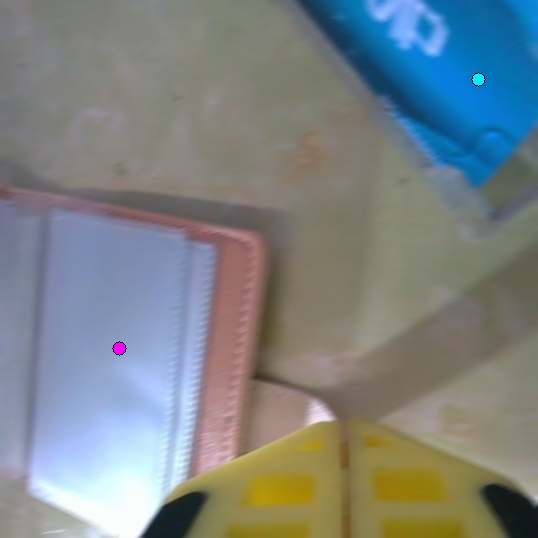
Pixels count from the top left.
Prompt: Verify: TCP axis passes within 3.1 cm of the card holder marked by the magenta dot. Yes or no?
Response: no

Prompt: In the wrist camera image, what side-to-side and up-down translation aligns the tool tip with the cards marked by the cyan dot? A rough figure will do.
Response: Adjust 2 cm to the right and 7 cm up.

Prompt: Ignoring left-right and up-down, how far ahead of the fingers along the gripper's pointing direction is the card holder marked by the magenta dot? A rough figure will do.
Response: 4 cm ahead.

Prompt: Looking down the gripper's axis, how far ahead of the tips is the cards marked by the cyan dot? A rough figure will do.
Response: 1 cm along the approach axis.

